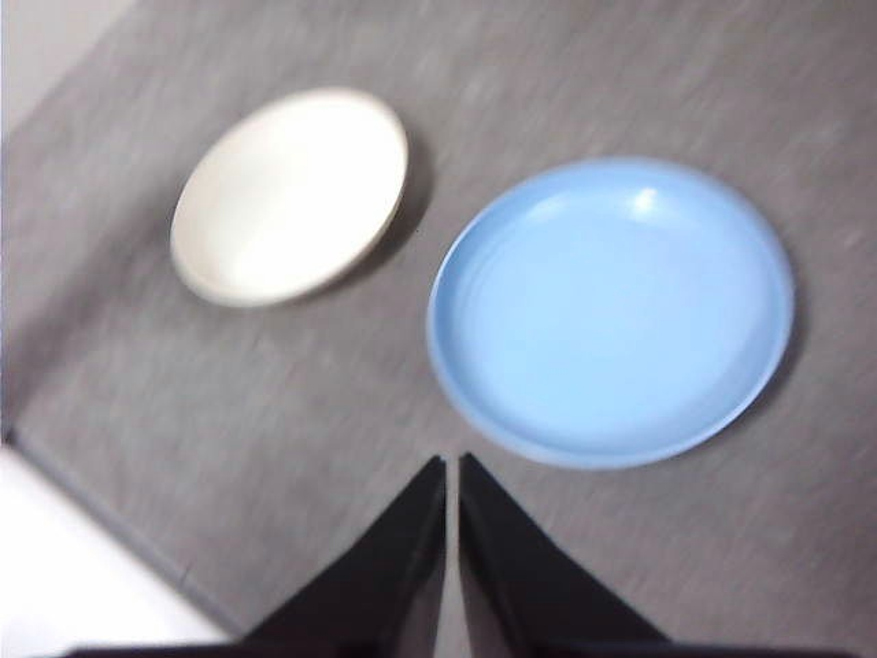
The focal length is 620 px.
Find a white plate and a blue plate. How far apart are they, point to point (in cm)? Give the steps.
White plate: at (293, 195), depth ≈ 50.0 cm
Blue plate: at (613, 302), depth ≈ 37.3 cm
Gap across the image ≈ 24.2 cm
Depth gap = 50.0 - 37.3 = 12.7 cm
Distance = sqrt(gap across the image^2 + depth gap^2) = sqrt(24.2^2 + 12.7^2) = 27.3 cm
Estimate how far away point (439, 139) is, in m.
0.486
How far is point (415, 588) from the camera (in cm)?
8.3
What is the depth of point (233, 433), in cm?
41.9
